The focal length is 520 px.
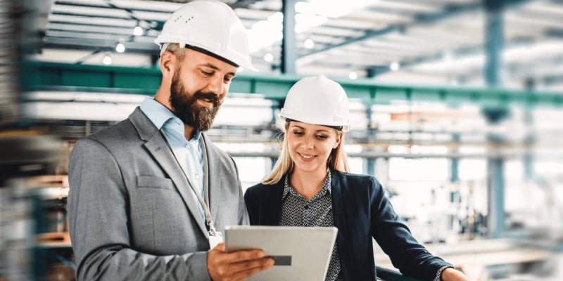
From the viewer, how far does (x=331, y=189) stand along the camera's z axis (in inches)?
103

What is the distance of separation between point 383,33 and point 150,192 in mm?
11261

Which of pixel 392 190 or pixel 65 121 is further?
pixel 392 190

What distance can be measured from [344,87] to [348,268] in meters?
4.80

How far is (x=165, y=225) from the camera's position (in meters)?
1.71

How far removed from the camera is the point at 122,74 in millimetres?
6020

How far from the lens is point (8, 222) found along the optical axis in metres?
1.23

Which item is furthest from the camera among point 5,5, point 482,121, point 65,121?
point 482,121

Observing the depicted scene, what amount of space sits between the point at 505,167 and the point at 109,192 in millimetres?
10294

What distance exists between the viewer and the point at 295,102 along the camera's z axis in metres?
2.73

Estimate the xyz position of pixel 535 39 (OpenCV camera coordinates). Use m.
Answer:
(6.26, -2.49, 12.73)

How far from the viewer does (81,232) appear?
5.28 feet

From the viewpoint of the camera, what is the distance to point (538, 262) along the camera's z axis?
1119cm

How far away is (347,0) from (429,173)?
12429 mm

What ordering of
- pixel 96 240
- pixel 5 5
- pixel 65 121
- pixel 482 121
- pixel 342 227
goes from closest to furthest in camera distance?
1. pixel 5 5
2. pixel 96 240
3. pixel 342 227
4. pixel 65 121
5. pixel 482 121

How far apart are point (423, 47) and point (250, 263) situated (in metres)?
14.2

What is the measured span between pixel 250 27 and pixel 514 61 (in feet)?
27.5

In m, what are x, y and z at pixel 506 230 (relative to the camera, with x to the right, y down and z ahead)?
(4.61, 1.84, 10.58)

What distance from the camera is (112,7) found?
9.77 metres

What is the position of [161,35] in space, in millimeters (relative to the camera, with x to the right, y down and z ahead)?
(-455, -399, 1953)

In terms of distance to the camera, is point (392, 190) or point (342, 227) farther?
point (392, 190)

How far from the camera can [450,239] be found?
12195mm

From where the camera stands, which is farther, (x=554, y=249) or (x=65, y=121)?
(x=65, y=121)
